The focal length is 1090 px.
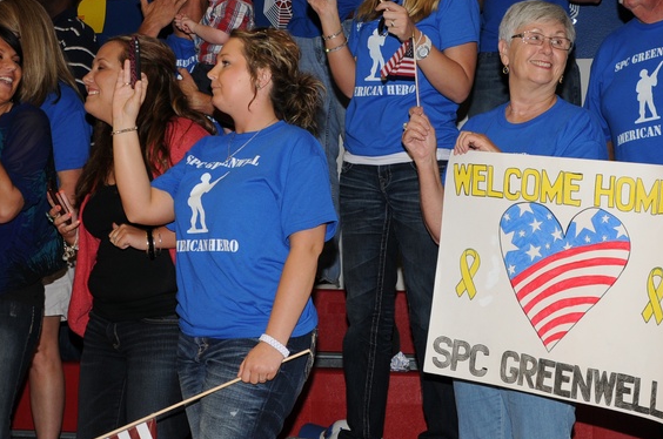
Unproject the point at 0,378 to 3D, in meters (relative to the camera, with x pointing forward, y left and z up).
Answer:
(4.09, 1.19, -0.57)

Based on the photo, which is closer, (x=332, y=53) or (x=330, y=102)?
(x=332, y=53)

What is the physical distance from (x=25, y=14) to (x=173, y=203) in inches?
54.0

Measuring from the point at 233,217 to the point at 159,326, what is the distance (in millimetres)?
613

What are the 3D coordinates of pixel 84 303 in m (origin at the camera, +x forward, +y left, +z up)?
(4.14, 0.91, -0.31)

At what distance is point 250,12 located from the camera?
5244mm

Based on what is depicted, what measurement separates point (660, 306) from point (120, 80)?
1.86 metres

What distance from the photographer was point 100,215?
3.84m

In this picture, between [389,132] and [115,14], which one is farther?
[115,14]

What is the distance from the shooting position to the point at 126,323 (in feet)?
12.5

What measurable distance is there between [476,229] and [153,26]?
8.54 feet

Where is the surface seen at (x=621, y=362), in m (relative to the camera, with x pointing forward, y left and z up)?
(3.25, -0.88, -0.43)

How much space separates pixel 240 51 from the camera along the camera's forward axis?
3.54 metres

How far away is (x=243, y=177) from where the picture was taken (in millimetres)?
3406

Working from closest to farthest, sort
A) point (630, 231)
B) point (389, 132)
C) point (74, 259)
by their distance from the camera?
point (630, 231)
point (389, 132)
point (74, 259)

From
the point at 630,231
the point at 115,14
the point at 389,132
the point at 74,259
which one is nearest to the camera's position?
the point at 630,231

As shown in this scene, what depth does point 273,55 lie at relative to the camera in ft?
11.7

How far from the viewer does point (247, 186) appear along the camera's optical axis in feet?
11.1

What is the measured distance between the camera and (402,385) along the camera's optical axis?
4.95 meters

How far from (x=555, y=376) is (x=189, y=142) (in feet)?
5.06

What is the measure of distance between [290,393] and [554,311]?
863mm

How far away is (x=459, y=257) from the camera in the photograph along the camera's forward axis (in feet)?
11.7

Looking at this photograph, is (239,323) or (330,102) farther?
(330,102)
